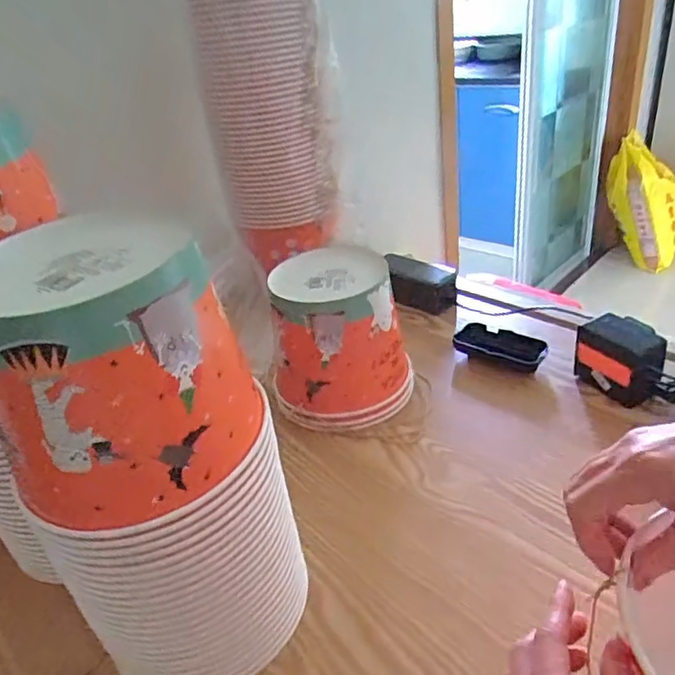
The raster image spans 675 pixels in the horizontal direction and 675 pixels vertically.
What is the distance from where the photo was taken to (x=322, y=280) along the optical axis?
1.999 ft

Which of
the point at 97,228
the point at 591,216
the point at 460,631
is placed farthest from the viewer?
the point at 591,216

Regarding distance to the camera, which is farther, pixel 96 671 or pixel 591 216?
pixel 591 216

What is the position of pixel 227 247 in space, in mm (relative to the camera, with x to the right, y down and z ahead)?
(-164, -135, 848)

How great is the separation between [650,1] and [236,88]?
2095 millimetres

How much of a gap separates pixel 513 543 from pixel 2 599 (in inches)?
17.11

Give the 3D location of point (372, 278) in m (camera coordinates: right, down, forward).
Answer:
(0.037, -0.062, 0.597)

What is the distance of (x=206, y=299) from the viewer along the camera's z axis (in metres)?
0.315

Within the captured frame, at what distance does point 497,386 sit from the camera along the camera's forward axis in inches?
26.55

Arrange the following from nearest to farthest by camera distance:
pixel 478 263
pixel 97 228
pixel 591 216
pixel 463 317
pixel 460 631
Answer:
pixel 97 228 → pixel 460 631 → pixel 463 317 → pixel 591 216 → pixel 478 263

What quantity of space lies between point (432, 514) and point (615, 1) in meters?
2.082

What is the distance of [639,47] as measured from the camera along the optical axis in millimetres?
2231

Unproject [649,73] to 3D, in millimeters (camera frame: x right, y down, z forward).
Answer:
(1292, -1092, 2350)

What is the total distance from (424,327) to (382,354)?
188 mm

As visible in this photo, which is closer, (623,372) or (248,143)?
(623,372)

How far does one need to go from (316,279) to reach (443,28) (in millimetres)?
1489

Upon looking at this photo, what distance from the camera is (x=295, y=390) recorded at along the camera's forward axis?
61.9cm

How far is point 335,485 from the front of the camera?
0.562 metres

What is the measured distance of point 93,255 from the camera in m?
0.329

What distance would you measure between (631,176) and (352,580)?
7.097 ft

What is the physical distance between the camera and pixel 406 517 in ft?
1.694

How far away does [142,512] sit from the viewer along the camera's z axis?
312 millimetres
